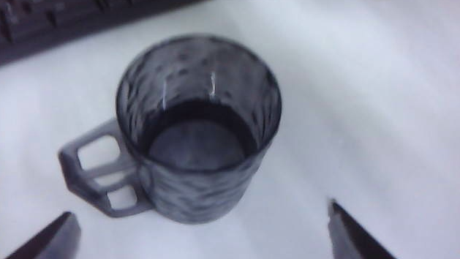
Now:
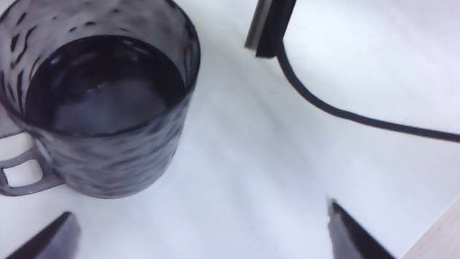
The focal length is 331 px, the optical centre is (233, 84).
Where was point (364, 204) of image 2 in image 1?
[433, 246]
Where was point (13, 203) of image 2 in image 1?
[112, 224]
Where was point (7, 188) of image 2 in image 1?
[110, 210]
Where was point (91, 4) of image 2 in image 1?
[187, 57]
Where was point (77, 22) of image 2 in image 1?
[174, 72]
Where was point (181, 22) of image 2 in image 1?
[262, 73]
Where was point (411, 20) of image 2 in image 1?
out of view
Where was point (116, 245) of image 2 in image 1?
out of view
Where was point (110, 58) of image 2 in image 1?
[195, 100]
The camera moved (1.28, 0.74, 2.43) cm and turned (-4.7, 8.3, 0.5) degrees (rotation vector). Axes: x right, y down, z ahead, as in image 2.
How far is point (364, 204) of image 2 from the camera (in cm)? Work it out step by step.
Same point in image 1: (433, 246)
Lens distortion: small
With the camera's turn undone = (433, 246) rotated by (4.7, -8.3, -0.5) degrees = (368, 202)
Disparity in x = 368 - 364 = 4 px, too small to triangulate
Depth ~ 22.3 cm
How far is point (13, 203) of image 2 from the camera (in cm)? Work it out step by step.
Same point in image 1: (112, 224)
Lens distortion: small
With the camera's turn undone = (112, 224) rotated by (4.7, -8.3, -0.5) degrees = (60, 202)
Disparity in x = 60 - 13 = 47 px
Pixels from centre = 60 - 233 = -173 px
Depth = (focal length * move right - pixels from centre * move ahead) / disparity = (331 * 1.28 - (-173) * 2.43) / 47 = (423.68 - (-420.39)) / 47 = 844.07 / 47 = 18.0 cm
